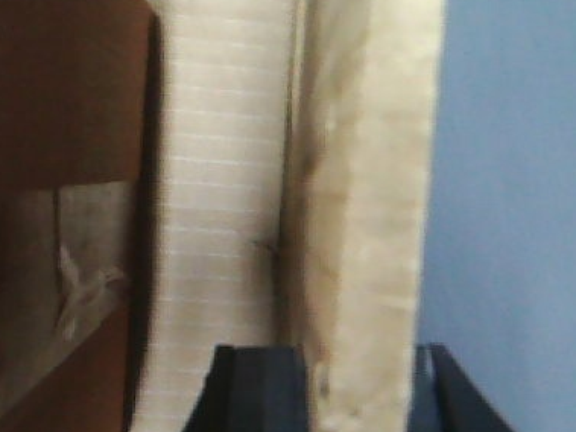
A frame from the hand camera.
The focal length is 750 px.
> Depth of the surface at 506,277 minus depth of the surface at 461,396?
Roughly 26.8cm
> What distance separates the surface at 351,52 from the camera?
Roughly 8.3cm
> is the surface at 90,399 behind the surface at 514,87 depth-wise
(Y/N)
N
> How far apart, point to point, are the surface at 461,396 and the surface at 90,399?
Roughly 11.7cm
> Quick sanity check: the surface at 321,149 more than 30cm out from the camera? (Y/N)
N
